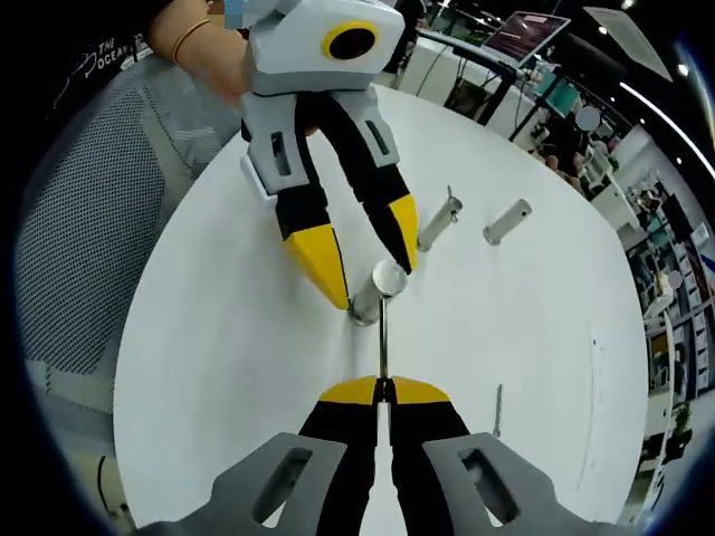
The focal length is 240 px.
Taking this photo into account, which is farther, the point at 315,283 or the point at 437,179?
the point at 437,179

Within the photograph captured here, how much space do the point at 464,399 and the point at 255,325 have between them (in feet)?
0.573

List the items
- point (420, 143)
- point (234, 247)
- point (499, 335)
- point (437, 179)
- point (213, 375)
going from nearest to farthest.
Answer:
1. point (213, 375)
2. point (234, 247)
3. point (499, 335)
4. point (437, 179)
5. point (420, 143)

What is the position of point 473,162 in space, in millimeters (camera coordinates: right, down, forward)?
(162, -178, 328)

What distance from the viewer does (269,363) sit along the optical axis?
5.70 inches

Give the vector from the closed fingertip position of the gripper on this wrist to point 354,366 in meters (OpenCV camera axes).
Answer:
(-0.017, 0.005, 0.034)

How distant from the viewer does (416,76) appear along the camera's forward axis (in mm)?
1344

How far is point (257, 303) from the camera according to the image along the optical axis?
16.0cm

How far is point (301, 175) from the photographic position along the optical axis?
0.345ft

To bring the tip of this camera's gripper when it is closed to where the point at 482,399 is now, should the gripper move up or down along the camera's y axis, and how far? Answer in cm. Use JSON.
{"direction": "down", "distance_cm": 4.8}

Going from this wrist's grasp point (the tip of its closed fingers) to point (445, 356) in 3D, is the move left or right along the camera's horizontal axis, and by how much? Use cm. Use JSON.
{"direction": "right", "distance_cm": 5.6}

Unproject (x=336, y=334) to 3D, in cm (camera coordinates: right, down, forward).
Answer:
(-2.6, 4.4, 16.7)

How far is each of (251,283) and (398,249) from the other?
0.369 feet

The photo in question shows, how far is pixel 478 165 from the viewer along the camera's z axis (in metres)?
0.330

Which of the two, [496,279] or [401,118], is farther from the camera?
[401,118]

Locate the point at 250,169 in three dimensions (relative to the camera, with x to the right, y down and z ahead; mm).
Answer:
(-58, -49, 94)

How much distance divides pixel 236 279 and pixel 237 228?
0.049 metres

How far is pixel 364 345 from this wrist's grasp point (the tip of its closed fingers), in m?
0.045

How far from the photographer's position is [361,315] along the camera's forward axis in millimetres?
163

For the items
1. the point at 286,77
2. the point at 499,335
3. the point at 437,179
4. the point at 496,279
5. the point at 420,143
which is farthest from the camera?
the point at 420,143

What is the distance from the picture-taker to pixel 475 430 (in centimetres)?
15.6

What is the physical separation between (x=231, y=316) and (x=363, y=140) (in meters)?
0.150

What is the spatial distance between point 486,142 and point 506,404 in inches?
18.17

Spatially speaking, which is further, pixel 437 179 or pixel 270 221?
pixel 437 179

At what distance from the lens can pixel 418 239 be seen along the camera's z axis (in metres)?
0.217

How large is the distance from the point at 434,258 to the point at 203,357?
213mm

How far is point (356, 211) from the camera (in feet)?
0.721
